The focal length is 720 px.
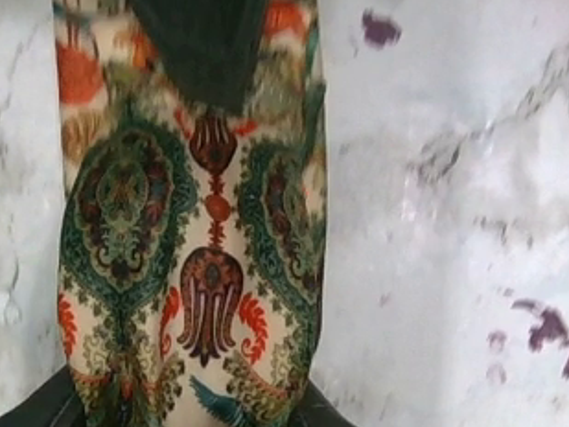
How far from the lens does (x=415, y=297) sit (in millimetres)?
165

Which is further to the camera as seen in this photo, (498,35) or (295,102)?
(498,35)

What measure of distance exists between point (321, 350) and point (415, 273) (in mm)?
28

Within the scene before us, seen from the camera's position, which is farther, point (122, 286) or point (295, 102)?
point (295, 102)

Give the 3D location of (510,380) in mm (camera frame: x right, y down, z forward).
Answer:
(51, 38, 165)

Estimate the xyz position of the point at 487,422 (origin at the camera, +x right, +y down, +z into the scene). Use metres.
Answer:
(0.045, 0.047, 0.162)

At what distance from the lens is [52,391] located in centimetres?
11.0

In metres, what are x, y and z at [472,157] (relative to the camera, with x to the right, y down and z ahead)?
(0.043, -0.012, 0.172)

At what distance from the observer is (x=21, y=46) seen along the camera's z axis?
0.536 feet

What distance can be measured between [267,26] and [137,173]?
40mm

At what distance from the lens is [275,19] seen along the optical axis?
0.143 m

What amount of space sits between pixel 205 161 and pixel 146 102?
0.74 inches

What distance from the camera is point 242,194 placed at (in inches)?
4.71

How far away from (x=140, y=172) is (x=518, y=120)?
3.71 inches

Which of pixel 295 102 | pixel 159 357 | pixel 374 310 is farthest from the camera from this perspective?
pixel 374 310

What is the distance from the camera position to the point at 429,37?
0.175 m

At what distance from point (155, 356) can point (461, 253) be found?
3.40 inches

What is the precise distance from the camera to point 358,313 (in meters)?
0.163

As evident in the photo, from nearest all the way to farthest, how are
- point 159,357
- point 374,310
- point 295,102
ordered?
point 159,357
point 295,102
point 374,310

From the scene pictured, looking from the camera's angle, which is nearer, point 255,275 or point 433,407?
point 255,275

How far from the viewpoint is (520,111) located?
0.175m

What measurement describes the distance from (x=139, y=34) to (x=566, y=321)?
113 mm

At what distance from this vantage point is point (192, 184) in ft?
0.399
